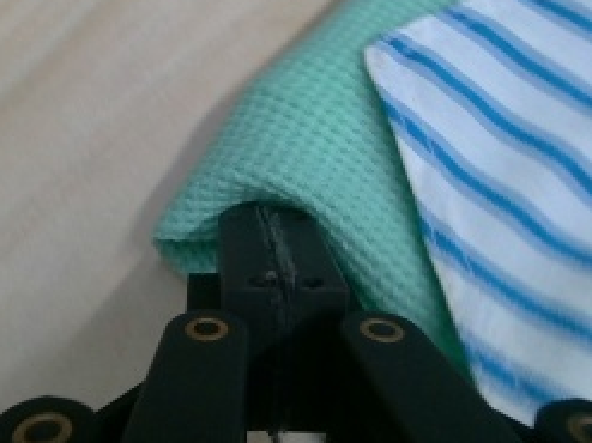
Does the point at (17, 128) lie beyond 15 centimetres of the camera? no
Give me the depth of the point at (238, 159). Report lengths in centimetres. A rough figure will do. 10 centimetres
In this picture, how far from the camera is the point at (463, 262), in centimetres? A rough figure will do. 10 centimetres
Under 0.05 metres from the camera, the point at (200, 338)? no
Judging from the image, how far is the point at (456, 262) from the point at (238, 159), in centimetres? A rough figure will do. 4 centimetres
